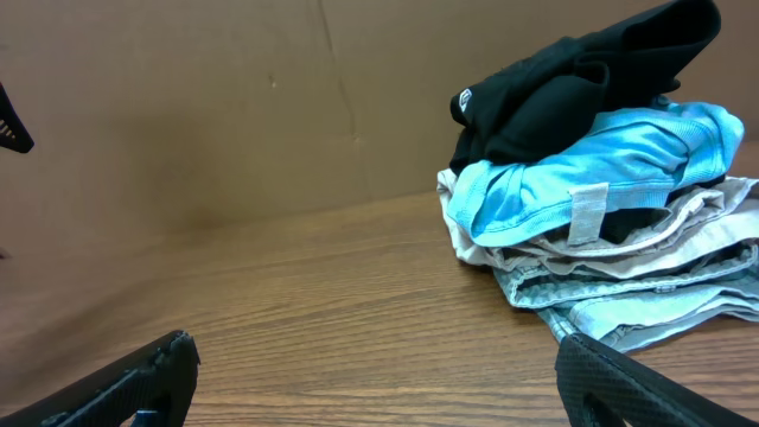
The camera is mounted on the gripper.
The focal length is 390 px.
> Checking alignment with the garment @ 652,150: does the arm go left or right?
My answer: right.
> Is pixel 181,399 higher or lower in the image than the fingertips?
Pixel 181,399 is lower in the image.
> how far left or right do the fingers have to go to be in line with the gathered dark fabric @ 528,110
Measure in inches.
About 4.7 in to the right, I think.
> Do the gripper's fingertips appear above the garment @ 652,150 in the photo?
No.
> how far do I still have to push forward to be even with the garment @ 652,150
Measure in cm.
That'd be 20.4 cm.
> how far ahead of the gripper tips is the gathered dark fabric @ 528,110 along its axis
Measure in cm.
The gathered dark fabric @ 528,110: 23.9 cm.
